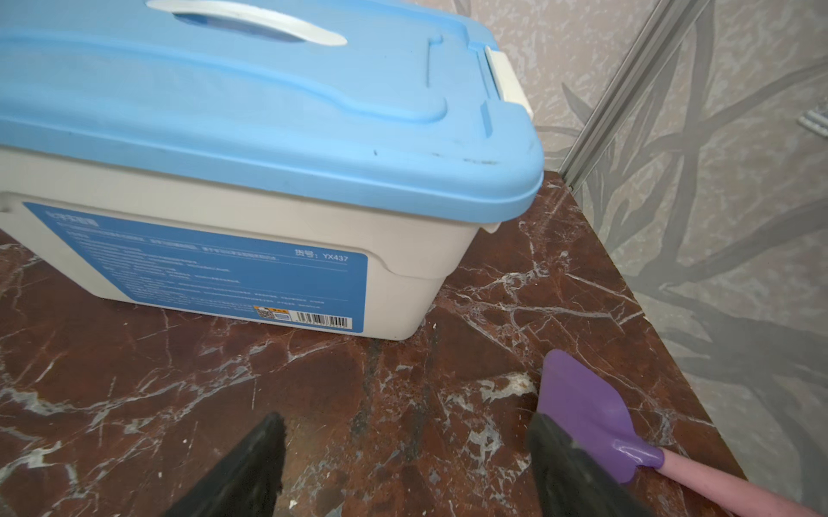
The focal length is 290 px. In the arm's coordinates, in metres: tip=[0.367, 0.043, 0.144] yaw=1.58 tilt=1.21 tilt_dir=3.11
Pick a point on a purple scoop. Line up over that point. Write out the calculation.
Purple scoop: pixel (582, 403)
Going straight down, the gripper lands at: (374, 489)
Gap right in the image ≈ 0.163 m
Gap up in the image ≈ 0.051 m
Image right, in the arm's axes = (cos(yaw), sin(yaw)) = (cos(1.58), sin(1.58)) = (-0.009, 1.000)
Image up, in the arm's axes = (-sin(yaw), cos(yaw)) = (-1.000, -0.009)
Move = gap right · image right + gap up · image up = 0.163 · (-0.009, 1.000) + 0.051 · (-1.000, -0.009) = (-0.052, 0.163) m
New position = tip + move = (0.367, 0.043) + (-0.052, 0.163) = (0.315, 0.206) m
Distance to move = √((-0.052)² + 0.163²) = 0.171 m
Already lined up (within 0.02 m)? 0.171 ≥ 0.02, so no
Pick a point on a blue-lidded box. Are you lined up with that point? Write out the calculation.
Blue-lidded box: pixel (224, 112)
Going straight down, the gripper lands at: (374, 489)
Gap right in the image ≈ -0.075 m
Gap up in the image ≈ 0.092 m
Image right, in the arm's axes = (cos(yaw), sin(yaw)) = (cos(1.58), sin(1.58)) = (-0.009, 1.000)
Image up, in the arm's axes = (-sin(yaw), cos(yaw)) = (-1.000, -0.009)
Move = gap right · image right + gap up · image up = -0.075 · (-0.009, 1.000) + 0.092 · (-1.000, -0.009) = (-0.091, -0.076) m
New position = tip + move = (0.367, 0.043) + (-0.091, -0.076) = (0.276, -0.033) m
Distance to move = √((-0.091)² + (-0.076)²) = 0.119 m
Lined up (within 0.02 m)? 0.119 ≥ 0.02, so no
